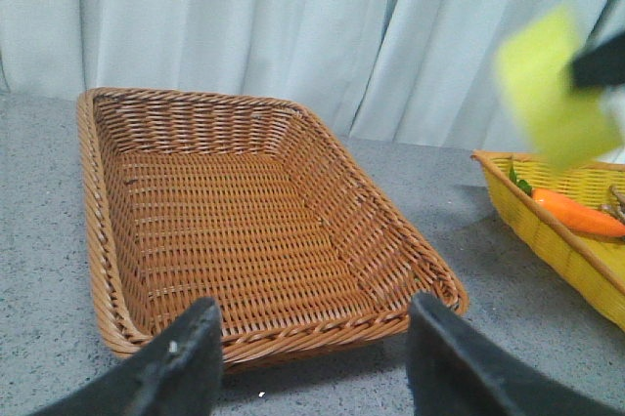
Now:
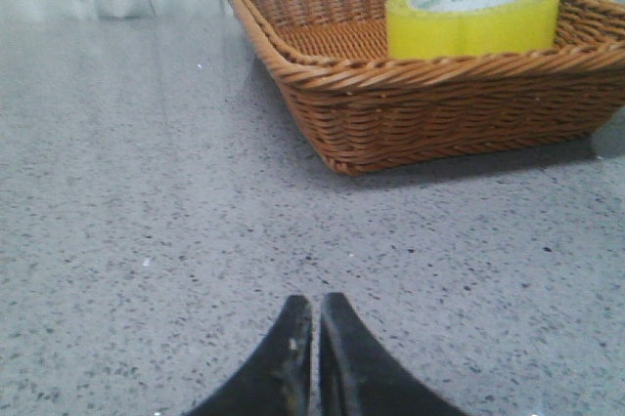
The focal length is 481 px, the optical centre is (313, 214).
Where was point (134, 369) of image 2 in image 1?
out of view
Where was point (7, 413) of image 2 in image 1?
out of view
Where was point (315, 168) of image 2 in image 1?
hidden
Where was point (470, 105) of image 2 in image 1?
[277, 357]
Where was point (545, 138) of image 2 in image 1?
[342, 351]
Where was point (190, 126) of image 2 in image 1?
[20, 301]
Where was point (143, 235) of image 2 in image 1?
out of view
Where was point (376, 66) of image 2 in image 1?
hidden
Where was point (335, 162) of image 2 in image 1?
hidden
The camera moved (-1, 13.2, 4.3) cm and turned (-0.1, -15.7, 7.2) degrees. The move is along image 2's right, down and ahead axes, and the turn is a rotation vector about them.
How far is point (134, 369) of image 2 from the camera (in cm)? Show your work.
In image 1: out of view, so can't triangulate
Estimated depth ≈ 16.1 cm
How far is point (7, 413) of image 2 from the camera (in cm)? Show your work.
In image 1: out of view, so can't triangulate
Estimated depth ≈ 14.8 cm
